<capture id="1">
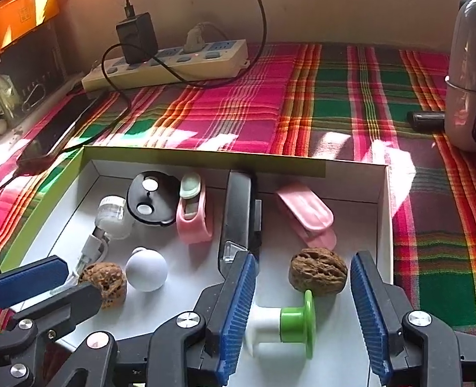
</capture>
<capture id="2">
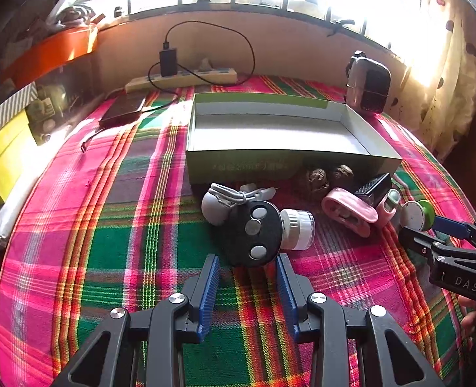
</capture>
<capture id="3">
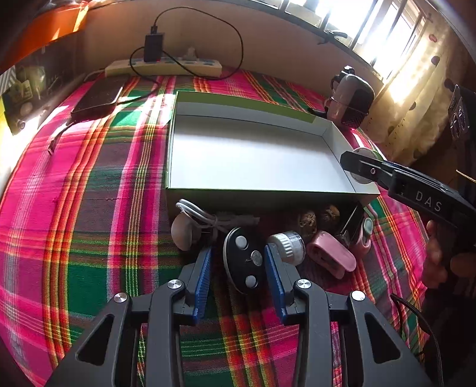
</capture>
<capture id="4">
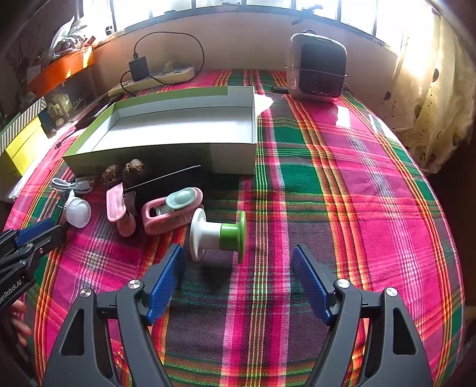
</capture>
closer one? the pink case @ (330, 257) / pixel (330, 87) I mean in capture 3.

the pink case @ (330, 257)

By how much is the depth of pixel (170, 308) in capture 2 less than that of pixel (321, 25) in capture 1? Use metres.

0.326 m

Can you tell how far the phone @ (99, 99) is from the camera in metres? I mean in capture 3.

about 0.187 m

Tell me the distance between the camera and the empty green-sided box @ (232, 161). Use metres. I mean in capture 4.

about 0.155 m

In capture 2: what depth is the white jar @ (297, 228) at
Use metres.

about 0.119 m

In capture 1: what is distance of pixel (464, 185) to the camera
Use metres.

about 0.186 m

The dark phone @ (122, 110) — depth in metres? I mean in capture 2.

about 0.276 m

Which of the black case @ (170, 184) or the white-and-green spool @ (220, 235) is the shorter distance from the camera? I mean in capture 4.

the white-and-green spool

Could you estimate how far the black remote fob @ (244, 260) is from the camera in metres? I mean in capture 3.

about 0.109 m

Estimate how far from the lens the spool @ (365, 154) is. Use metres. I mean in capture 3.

about 0.135 m

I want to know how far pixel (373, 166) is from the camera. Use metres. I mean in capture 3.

about 0.120 m

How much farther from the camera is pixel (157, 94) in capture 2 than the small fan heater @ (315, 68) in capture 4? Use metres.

0.139 m

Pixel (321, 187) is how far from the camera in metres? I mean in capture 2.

about 0.154 m

